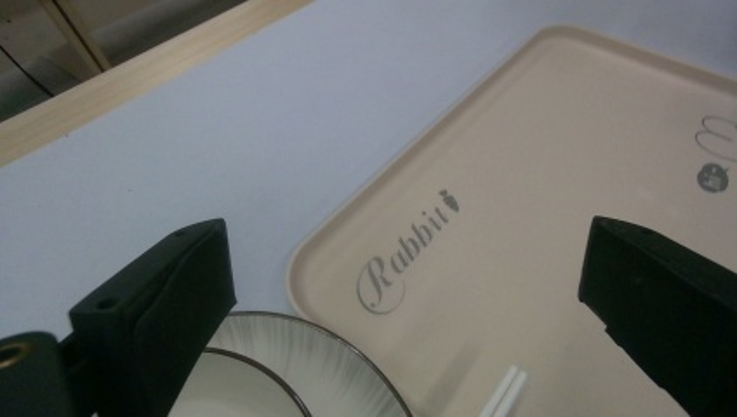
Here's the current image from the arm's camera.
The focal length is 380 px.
> Please compute the straight-line distance between the saucer @ (x=329, y=365) and the tray @ (x=539, y=174). (in inches) Return JSON.
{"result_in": 7.9}
> Find the distance between the tray @ (x=539, y=174) and the camera. (in inches) Return JSON.
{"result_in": 10.9}
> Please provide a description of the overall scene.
A beige tray printed with the word "Rabbit" and a small carrot motif rests on a pale surface with a light wooden edge. A round dish with a dark rim is partly visible at the bottom, and the tip of a slender white object appears near it over the tray. Dark gripper fingers extend into view from the left and right.
> Which is the more faraway one, point (x=454, y=344) or point (x=569, y=218)? Return JSON.
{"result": "point (x=569, y=218)"}
> I'm trying to figure out how much farther back point (x=33, y=198) is than point (x=272, y=365). Any idea, in inches? Return JSON.
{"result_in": 3.4}
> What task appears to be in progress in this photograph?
Handling or arranging tableware
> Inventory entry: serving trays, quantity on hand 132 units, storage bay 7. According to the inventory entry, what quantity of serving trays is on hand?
132 units
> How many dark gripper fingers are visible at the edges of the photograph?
Two dark gripper fingers are visible.
